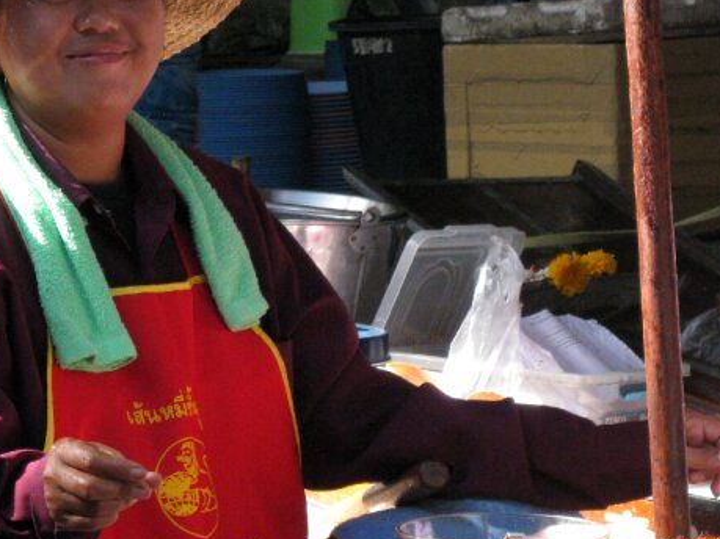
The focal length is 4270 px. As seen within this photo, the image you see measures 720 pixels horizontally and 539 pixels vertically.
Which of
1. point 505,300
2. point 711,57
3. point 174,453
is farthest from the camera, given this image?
point 711,57

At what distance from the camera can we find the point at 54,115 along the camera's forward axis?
18.3 ft

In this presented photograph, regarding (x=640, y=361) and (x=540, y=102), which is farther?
(x=540, y=102)

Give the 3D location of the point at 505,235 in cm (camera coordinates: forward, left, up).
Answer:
(966, -33, 8)

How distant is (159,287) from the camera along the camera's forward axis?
5612 millimetres

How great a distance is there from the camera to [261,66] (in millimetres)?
15882

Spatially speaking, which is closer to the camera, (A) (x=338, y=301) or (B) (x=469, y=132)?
(A) (x=338, y=301)

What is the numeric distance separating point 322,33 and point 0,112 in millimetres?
9956

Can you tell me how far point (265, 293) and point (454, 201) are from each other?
5.84 metres

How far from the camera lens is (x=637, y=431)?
6.02 m

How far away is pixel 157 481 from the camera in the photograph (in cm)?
450

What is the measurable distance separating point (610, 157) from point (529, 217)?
0.55 metres

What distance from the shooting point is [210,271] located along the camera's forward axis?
18.7 ft

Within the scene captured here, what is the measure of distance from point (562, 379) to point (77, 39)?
3.52 m

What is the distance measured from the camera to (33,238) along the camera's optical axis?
5.30 meters

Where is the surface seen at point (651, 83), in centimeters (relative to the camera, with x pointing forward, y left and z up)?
(470, -32, 20)

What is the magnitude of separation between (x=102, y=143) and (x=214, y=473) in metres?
0.46

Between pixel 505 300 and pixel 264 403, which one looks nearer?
pixel 264 403

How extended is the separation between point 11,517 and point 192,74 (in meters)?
9.25

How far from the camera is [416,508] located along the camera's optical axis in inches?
236

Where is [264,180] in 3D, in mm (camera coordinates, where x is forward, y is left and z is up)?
(13804, 309, 287)

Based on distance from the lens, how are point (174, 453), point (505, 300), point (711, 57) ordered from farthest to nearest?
1. point (711, 57)
2. point (505, 300)
3. point (174, 453)

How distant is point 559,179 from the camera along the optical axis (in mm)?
11502
